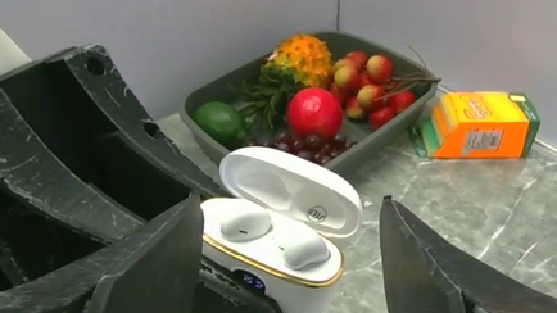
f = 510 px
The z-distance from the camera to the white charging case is 17.7 centimeters.
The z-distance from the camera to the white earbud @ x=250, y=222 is 16.8 centimeters.
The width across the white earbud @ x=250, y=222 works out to 1.3 centimeters.
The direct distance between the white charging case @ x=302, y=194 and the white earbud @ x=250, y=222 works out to 2.1 centimeters.
